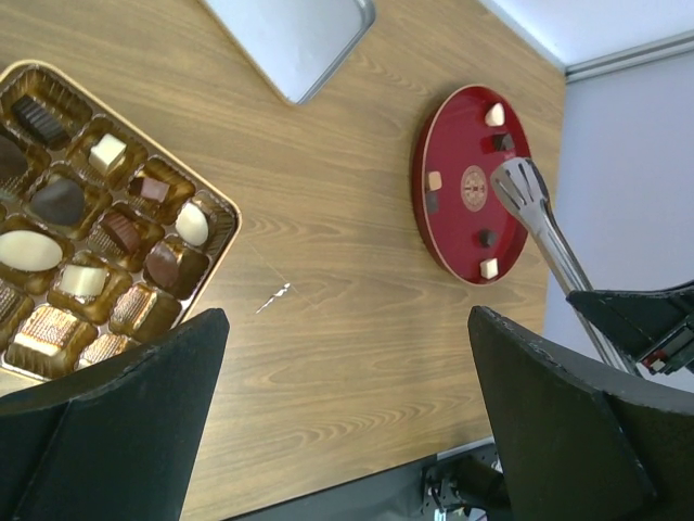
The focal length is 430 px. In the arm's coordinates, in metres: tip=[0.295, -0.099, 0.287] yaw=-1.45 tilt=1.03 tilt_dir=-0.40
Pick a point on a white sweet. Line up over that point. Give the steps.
White sweet: at (27, 250)
Spot straight below the gripper: (155, 277)
Error right in the image ≈ -0.082 m
Error up in the image ≈ 0.023 m
Image right, in the arm's axes = (cos(yaw), sin(yaw)) = (cos(-1.45), sin(-1.45)) = (0.121, -0.993)
Image up, in the arm's axes = (-sin(yaw), cos(yaw)) = (0.993, 0.121)
Move = error right × image right + error up × image up = -0.082 × (0.121, -0.993) + 0.023 × (0.993, 0.121) = (0.013, 0.084) m
New position = tip + move = (0.295, -0.099) + (0.013, 0.084) = (0.308, -0.015) m
Length of the move = √(0.013² + 0.084²) = 0.085 m
Already lined up (within 0.02 m)? 0.085 ≥ 0.02, so no
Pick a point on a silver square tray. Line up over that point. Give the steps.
Silver square tray: at (297, 40)
Spot straight below the gripper: (155, 277)
Error right in the image ≈ 0.157 m
Error up in the image ≈ 0.244 m
Image right, in the arm's axes = (cos(yaw), sin(yaw)) = (cos(-1.45), sin(-1.45)) = (0.121, -0.993)
Image up, in the arm's axes = (-sin(yaw), cos(yaw)) = (0.993, 0.121)
Move = error right × image right + error up × image up = 0.157 × (0.121, -0.993) + 0.244 × (0.993, 0.121) = (0.261, -0.126) m
New position = tip + move = (0.295, -0.099) + (0.261, -0.126) = (0.556, -0.225) m
Length of the move = √(0.261² + (-0.126)²) = 0.290 m
Already lined up (within 0.02 m)? 0.290 ≥ 0.02, so no
